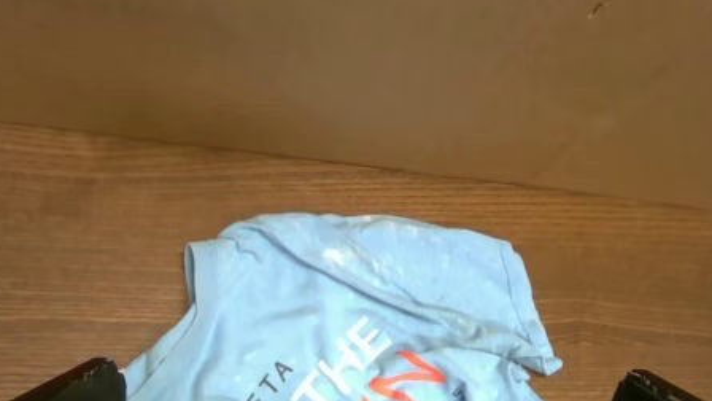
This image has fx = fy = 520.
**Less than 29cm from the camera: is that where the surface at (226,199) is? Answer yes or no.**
no

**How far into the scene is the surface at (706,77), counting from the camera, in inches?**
about 16.2in

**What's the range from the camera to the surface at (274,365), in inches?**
about 15.7in

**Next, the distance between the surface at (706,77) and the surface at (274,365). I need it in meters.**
about 0.419m

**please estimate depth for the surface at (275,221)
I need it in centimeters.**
about 45.6cm

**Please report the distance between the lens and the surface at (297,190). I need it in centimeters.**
about 48.8cm

